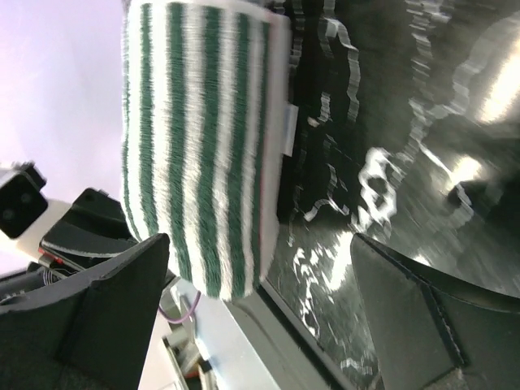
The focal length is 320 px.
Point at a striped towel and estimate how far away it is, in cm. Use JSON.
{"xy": [203, 93], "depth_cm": 16.4}
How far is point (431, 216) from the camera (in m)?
0.158
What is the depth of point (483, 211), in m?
0.137
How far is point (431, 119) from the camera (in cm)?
14.4
